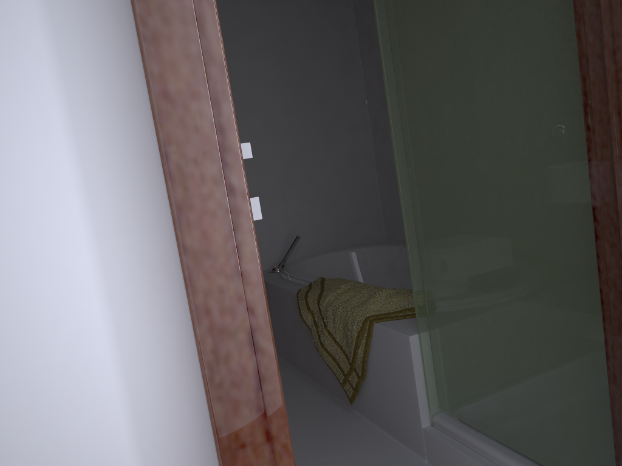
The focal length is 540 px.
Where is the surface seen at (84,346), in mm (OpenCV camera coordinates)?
(-234, 118, 557)

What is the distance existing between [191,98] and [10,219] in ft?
0.69

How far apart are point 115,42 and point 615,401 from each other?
1095 millimetres

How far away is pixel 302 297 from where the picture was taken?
99.9 inches

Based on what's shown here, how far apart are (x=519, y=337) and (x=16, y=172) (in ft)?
4.15

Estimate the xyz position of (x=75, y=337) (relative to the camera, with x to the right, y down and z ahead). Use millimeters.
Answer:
(-241, 107, 552)

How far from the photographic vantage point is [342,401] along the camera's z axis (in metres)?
2.40

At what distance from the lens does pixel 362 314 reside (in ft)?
6.75

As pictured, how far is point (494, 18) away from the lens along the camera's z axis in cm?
128

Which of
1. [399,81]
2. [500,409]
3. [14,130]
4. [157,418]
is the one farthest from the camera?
[399,81]

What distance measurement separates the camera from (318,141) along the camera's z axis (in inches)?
140

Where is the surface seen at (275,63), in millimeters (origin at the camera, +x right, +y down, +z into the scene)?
(-225, -1075, 3411)

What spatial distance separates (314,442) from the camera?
2.10 meters

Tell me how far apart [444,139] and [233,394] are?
1152 millimetres

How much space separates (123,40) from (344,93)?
10.4 feet

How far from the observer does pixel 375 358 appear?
6.71 ft

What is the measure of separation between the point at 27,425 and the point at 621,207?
3.12 feet

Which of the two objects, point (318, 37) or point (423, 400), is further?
point (318, 37)

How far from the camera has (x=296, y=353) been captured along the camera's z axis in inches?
112

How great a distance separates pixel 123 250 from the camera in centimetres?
57

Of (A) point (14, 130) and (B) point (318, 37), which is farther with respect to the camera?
(B) point (318, 37)

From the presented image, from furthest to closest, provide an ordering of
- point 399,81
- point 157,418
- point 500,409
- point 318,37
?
point 318,37, point 399,81, point 500,409, point 157,418

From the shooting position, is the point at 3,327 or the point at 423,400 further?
the point at 423,400
